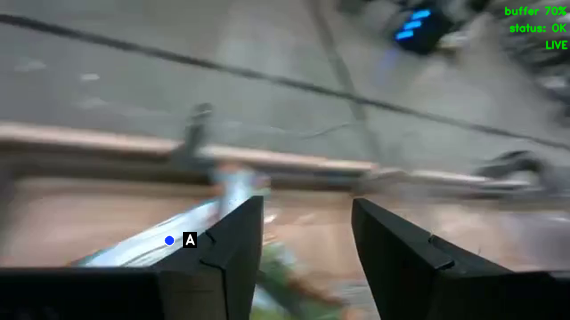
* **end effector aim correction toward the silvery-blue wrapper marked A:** 0.094 m to the left, 0.067 m down
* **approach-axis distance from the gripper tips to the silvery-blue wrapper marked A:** 0.077 m
